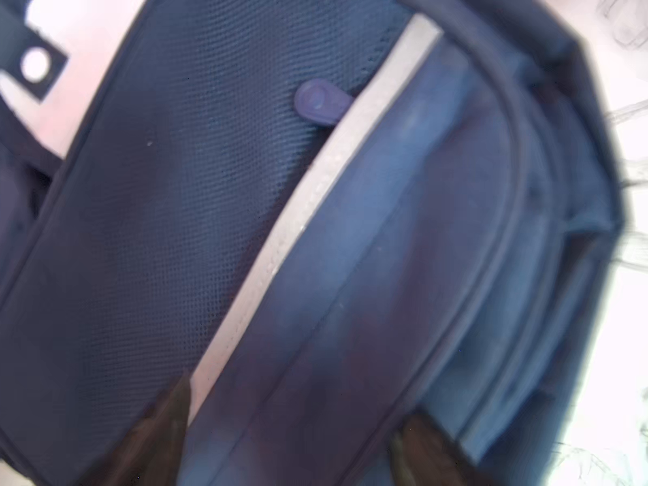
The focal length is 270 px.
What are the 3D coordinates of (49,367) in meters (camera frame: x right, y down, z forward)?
(-0.123, 0.052, 0.105)

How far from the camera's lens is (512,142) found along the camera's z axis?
7.6 centimetres

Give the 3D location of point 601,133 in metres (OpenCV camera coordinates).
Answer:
(0.079, -0.030, 0.091)

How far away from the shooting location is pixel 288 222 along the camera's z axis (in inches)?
3.46

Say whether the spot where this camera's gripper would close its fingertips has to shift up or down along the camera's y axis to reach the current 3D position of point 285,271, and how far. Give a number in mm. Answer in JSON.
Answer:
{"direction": "up", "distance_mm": 40}

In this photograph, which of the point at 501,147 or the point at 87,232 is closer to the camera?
the point at 501,147

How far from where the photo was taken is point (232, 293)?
0.094 metres

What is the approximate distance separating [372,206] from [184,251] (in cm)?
6.9

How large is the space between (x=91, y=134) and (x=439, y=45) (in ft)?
0.441

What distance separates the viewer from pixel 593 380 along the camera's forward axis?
20.3 centimetres

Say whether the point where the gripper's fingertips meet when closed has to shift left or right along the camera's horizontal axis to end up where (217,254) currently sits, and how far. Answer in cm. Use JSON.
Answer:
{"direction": "left", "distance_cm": 2.4}

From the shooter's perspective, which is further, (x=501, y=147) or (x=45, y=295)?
(x=45, y=295)

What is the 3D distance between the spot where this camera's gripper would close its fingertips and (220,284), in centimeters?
4.2

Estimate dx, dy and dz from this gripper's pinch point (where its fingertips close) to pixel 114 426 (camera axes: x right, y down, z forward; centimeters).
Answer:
(-7.0, 2.1, 0.7)

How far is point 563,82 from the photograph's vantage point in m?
0.095

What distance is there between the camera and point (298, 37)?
88 mm

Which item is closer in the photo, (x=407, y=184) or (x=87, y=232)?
(x=407, y=184)

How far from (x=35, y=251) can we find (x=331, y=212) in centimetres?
13.5

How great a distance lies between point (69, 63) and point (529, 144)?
0.185m

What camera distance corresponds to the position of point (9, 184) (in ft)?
0.373

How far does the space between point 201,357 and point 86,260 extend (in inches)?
2.57

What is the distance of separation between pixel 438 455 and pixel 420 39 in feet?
0.330

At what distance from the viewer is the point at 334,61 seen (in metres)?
0.087

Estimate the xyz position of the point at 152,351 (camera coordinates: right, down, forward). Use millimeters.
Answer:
(-67, 40, 98)

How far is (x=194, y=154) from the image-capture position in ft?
0.313
